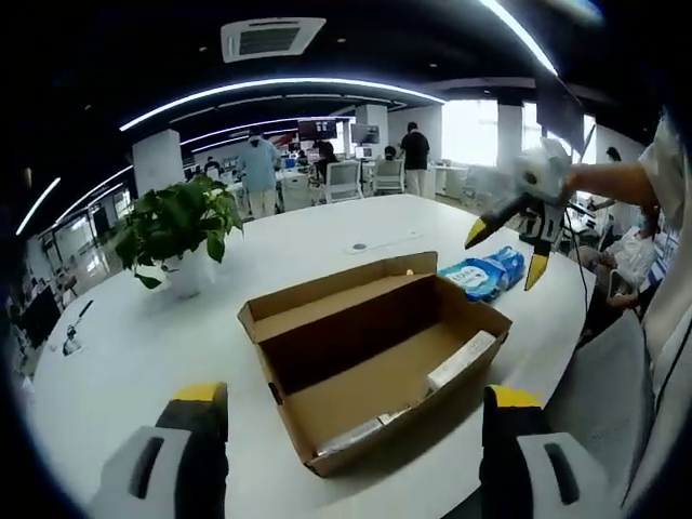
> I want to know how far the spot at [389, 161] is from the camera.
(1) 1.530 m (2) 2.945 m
(2) 2.945 m
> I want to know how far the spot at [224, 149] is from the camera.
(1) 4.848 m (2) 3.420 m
(1) 4.848 m
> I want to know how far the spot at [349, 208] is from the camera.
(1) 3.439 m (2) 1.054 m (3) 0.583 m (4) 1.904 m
(2) 1.054 m
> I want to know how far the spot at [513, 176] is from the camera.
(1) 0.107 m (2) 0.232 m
(2) 0.232 m
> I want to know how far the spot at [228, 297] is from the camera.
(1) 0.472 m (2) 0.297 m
(1) 0.472 m
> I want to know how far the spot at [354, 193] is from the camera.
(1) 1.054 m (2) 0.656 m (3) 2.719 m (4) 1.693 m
(3) 2.719 m
